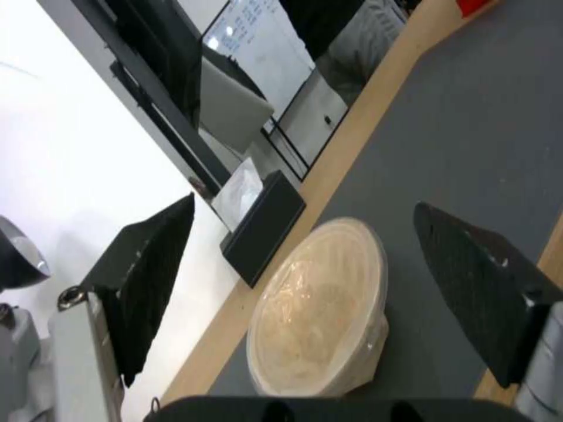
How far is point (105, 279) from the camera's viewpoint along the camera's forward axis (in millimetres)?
78

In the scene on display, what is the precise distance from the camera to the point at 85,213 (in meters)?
0.695

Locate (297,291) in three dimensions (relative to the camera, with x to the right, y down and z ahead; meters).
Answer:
(0.020, 0.071, 0.341)

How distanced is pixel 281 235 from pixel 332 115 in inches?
103.04

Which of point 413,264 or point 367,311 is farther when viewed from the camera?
point 413,264

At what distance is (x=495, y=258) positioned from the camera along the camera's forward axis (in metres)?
0.078

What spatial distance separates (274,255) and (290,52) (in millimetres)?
2491

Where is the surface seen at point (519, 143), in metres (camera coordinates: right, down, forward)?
(0.225, -0.049, 0.264)

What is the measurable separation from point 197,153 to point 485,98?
74.4 centimetres

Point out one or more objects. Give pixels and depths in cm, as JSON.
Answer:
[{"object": "shallow beige bowl", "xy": [320, 304], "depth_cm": 31.0}]

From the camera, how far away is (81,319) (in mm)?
69

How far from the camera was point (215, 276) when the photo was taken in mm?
775

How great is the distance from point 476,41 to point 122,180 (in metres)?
0.771

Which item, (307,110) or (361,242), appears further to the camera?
(307,110)

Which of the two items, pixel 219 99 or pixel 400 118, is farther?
pixel 219 99

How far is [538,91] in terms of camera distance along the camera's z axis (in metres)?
0.283

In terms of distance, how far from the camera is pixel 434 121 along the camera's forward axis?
1.346 ft

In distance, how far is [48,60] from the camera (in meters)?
0.665
